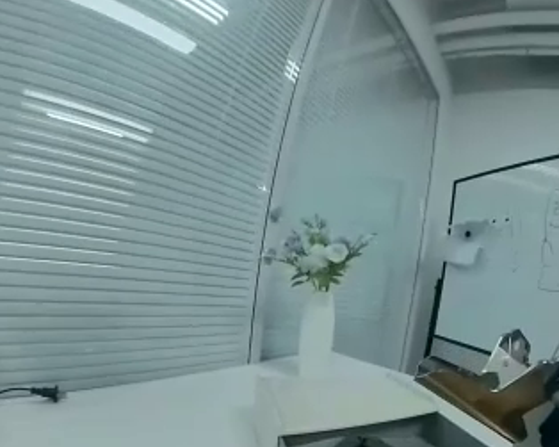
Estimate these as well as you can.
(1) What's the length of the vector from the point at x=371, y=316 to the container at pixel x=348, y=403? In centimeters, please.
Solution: 84.9 centimeters
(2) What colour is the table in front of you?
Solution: White.
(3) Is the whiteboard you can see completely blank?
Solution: No, there are some drawn marks on it.
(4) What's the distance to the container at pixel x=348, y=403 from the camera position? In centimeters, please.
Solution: 29.4 centimeters
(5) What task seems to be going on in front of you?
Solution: It isn't clear, but something may be about to be done with the open box on the white table.
